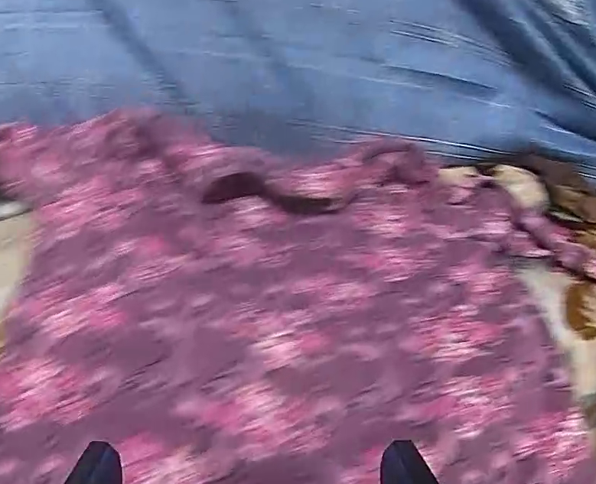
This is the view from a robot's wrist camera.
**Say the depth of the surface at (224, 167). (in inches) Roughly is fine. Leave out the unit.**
18

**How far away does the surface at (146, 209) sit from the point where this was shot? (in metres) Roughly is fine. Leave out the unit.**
0.39

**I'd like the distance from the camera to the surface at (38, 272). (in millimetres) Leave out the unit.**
321

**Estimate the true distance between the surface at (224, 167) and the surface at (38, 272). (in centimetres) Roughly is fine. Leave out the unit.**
20

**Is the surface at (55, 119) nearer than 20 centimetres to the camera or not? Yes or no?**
no

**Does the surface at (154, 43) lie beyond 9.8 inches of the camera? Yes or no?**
yes

